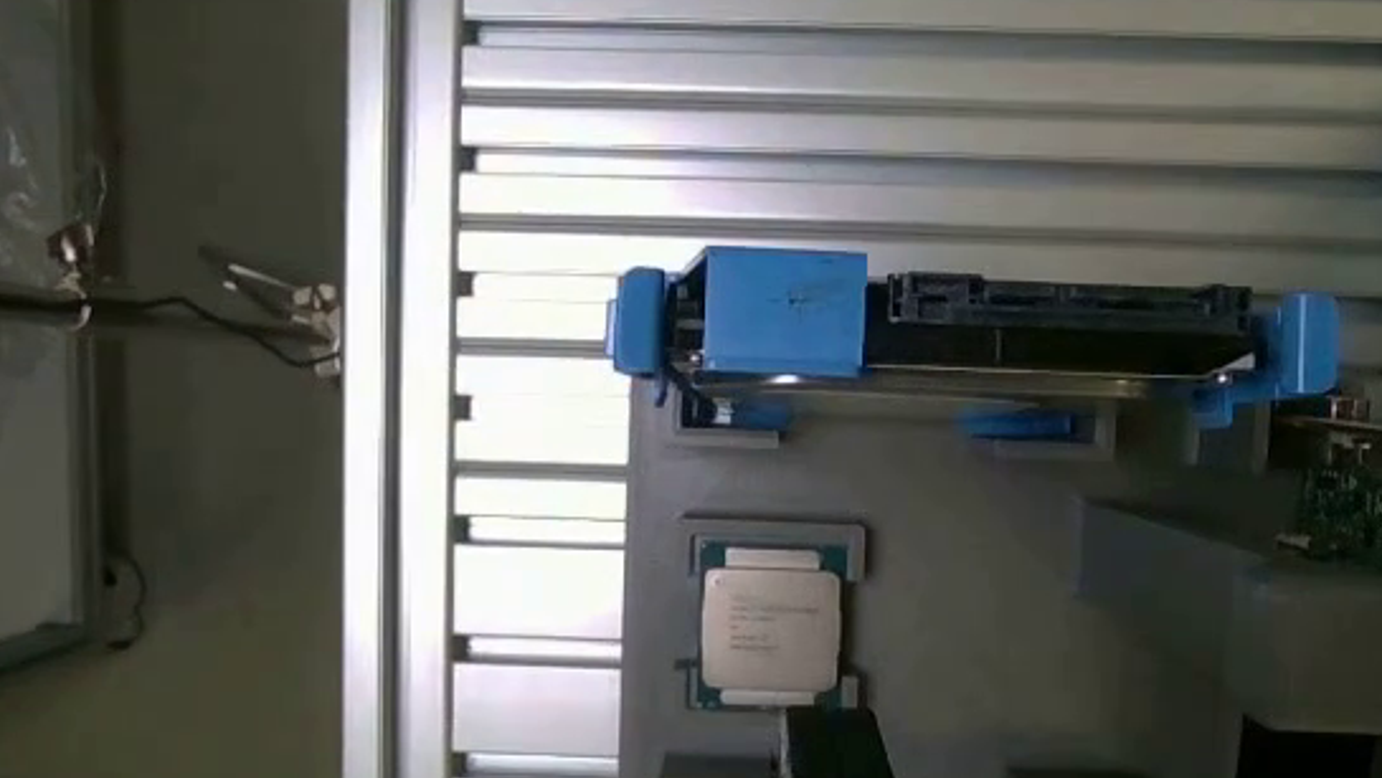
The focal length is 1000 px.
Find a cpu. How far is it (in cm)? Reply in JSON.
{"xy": [772, 624], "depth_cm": 30.6}
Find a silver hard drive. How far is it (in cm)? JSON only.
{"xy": [1000, 325], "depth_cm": 16.7}
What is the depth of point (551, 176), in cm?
32.4
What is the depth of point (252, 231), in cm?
112.1
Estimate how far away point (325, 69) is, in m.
1.108
